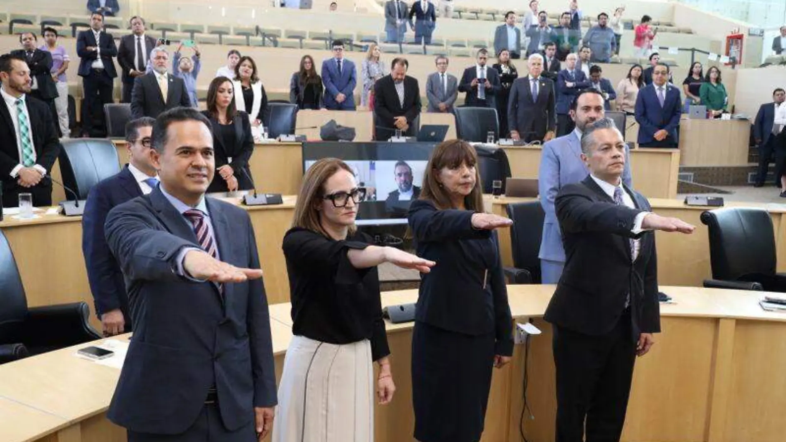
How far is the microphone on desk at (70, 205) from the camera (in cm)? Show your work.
Edges: (49, 178), (85, 205)
Physical size ≈ 23.7 cm
Apparent size = √((85 − 49)² + (205 − 178)²) = 45 px
Focal length ≈ 740 px
Depth = focal length × physical size ÷ apparent size = 740 × 23.7 ÷ 45 = 389.7 cm
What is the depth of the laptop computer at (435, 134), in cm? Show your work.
Edges: (418, 132), (446, 133)
Physical size ≈ 24.4 cm
Apparent size = √((446 − 418)² + (133 − 132)²) = 28 px
Depth = focal length × physical size ÷ apparent size = 740 × 24.4 ÷ 28 = 644.9 cm
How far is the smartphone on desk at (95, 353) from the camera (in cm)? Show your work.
Edges: (77, 351), (113, 353)
Physical size ≈ 11.4 cm
Apparent size = √((113 − 77)² + (353 − 351)²) = 36 px
Depth = focal length × physical size ÷ apparent size = 740 × 11.4 ÷ 36 = 234.3 cm
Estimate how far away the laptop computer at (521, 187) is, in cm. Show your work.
Edges: (505, 187), (538, 188)
Physical size ≈ 21.5 cm
Apparent size = √((538 − 505)² + (188 − 187)²) = 33 px
Depth = focal length × physical size ÷ apparent size = 740 × 21.5 ÷ 33 = 482.1 cm
